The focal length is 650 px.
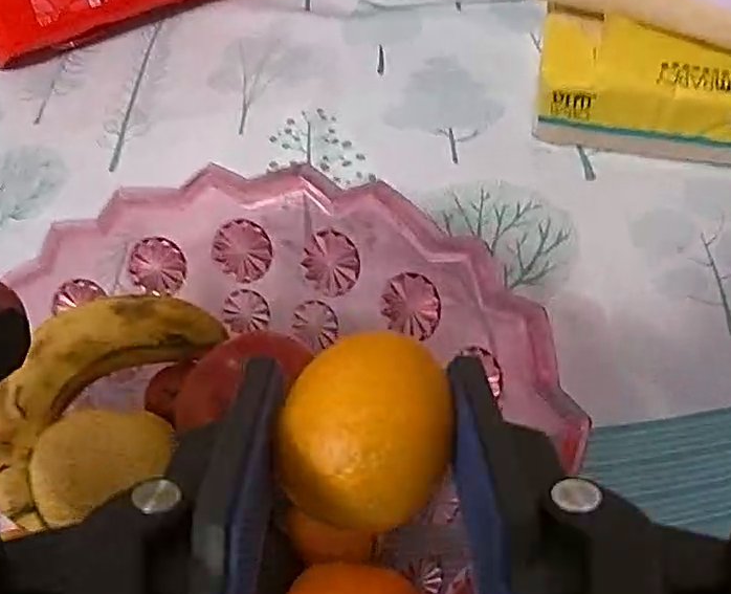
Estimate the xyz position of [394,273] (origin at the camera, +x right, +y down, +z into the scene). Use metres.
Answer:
(0.012, -0.010, 0.271)

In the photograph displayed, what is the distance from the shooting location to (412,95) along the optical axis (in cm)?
39.8

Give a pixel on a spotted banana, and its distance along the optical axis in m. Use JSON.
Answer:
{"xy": [110, 335], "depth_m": 0.260}

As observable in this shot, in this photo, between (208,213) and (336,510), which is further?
(208,213)

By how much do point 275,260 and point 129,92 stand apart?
9.45 inches

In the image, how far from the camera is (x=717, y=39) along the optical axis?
0.988 feet

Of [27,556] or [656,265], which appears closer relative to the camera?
[27,556]

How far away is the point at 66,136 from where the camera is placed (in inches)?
16.52

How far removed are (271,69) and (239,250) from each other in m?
0.195

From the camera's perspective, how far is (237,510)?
0.082 m

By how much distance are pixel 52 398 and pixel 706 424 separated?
28.9cm

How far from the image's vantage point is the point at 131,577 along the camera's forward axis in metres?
0.067

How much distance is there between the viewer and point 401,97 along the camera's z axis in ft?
1.304

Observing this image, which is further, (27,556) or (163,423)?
(163,423)

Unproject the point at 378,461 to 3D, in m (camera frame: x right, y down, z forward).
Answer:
(0.002, 0.026, 0.099)

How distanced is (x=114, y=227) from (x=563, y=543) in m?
0.260

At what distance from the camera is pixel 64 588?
0.069 meters

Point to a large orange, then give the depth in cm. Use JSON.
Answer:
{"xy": [362, 432], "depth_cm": 10.0}

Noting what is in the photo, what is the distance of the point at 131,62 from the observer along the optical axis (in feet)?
1.505
